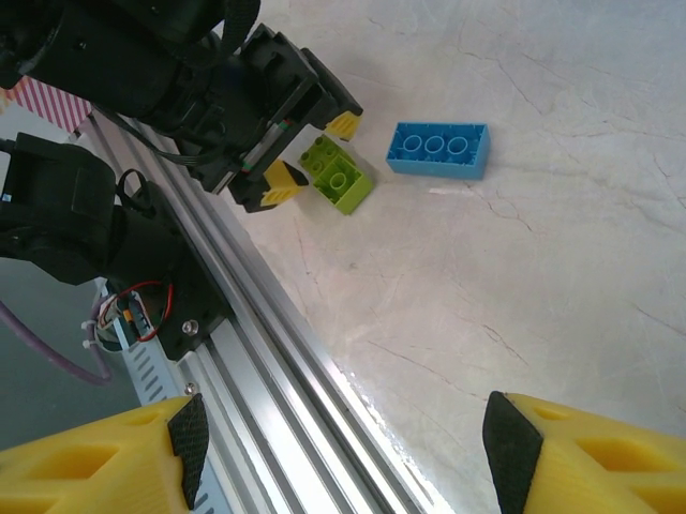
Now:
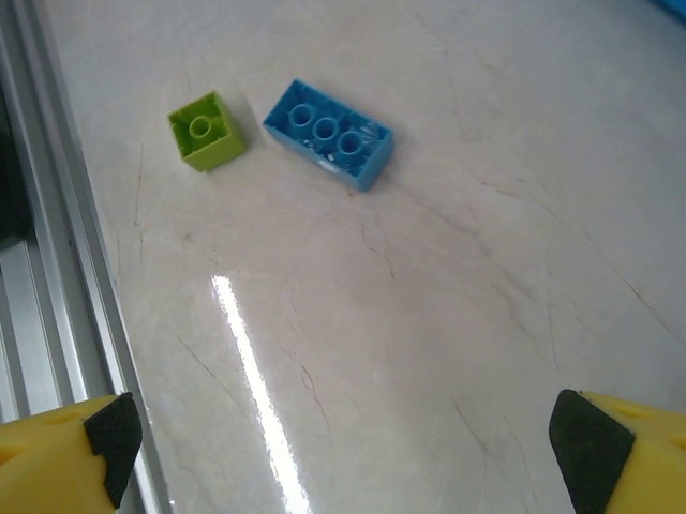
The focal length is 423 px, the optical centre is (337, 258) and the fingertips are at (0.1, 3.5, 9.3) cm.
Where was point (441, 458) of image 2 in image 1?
[644, 355]
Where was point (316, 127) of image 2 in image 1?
[427, 146]
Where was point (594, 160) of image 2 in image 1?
[660, 82]
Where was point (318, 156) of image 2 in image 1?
[438, 163]
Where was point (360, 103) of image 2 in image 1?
[451, 120]
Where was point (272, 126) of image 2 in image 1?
[394, 158]
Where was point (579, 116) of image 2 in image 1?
[630, 59]
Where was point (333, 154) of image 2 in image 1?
[448, 157]
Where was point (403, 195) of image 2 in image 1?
[511, 170]
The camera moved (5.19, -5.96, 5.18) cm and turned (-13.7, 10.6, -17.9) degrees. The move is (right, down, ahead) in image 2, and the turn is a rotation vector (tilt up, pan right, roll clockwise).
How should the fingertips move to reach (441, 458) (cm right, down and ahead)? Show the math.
Same point in image 1: (644, 355)
Lens distortion: small
Corrected for the turn = (644, 355) rotated by (13.7, -10.6, 17.9) degrees = (506, 315)
Disparity in y = 315 - 458 = -143 px
Pixels from centre = 315 - 258 = 57 px
Depth = (focal length × move down - pixels from centre × move ahead) / disparity = (423 × (-5.96) - 57 × 5.18) / (-143) = (-2521.08 - 295.26) / (-143) = -2816.34 / (-143) = 19.7 cm
Right of the camera = (x - centre x) × depth / focal length = (441 - 337) × 19.7 / 423 = 4.8 cm
Down from the camera = (y - centre y) × depth / focal length = (458 - 258) × 19.7 / 423 = 9.3 cm
Offset = (right, down, depth) - fingertips = (4.8, 9.3, 19.7) - (0.1, 3.5, 9.3) = (4.7, 5.8, 10.4) cm
Between the fingers? no
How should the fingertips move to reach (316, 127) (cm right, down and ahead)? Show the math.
Same point in image 1: (427, 146)
Lens distortion: small
Corrected for the turn = (427, 146) rotated by (13.7, -10.6, 17.9) degrees = (401, 59)
Disparity in x = 401 - 316 = 85 px
Pixels from centre = 401 - 337 = 64 px
Depth = (focal length × move right - pixels from centre × move ahead) / disparity = (423 × 5.19 - 64 × 5.18) / 85 = (2195.37 - 331.52) / 85 = 1863.85 / 85 = 21.9 cm
Right of the camera = (x - centre x) × depth / focal length = (316 - 337) × 21.9 / 423 = -1.1 cm
Down from the camera = (y - centre y) × depth / focal length = (127 - 258) × 21.9 / 423 = -6.8 cm
Offset = (right, down, depth) - fingertips = (-1.1, -6.8, 21.9) - (0.1, 3.5, 9.3) = (-1.2, -10.3, 12.6) cm
Between the fingers? no
